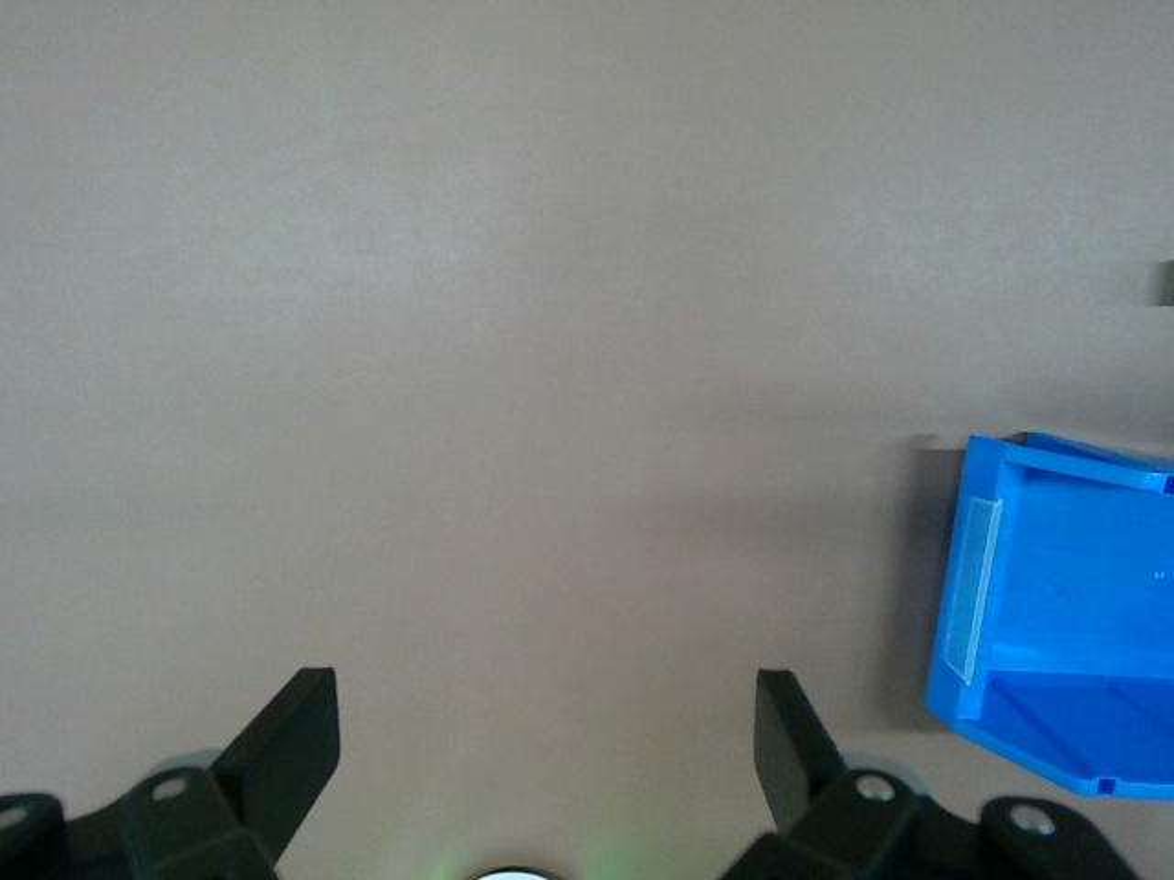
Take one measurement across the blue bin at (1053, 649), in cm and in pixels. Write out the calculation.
True size ≈ 26.3 cm
Edge pixels: (1050, 437), (1050, 778)
Apparent size = 778 − 437 = 341 px
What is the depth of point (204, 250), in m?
0.586
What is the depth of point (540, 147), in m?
0.567
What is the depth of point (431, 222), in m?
0.579
